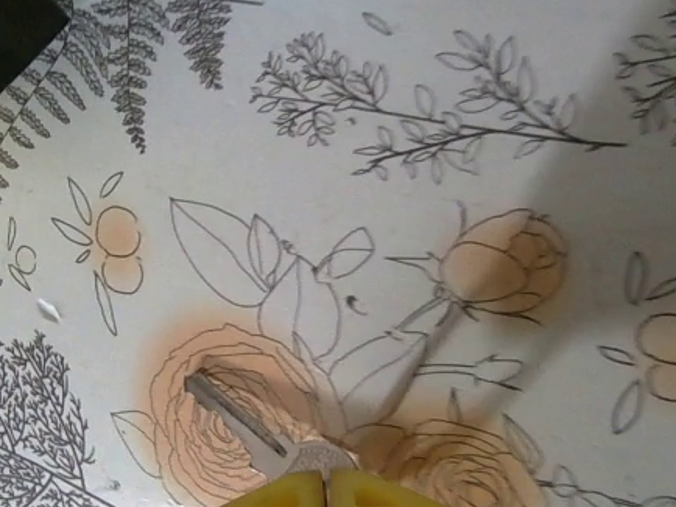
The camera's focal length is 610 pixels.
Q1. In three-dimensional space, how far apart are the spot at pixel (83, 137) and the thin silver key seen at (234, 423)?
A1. 6 cm

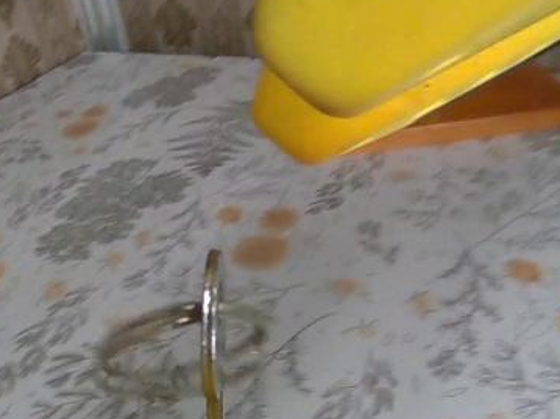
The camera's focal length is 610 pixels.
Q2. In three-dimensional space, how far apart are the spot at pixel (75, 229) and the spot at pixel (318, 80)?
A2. 43 cm

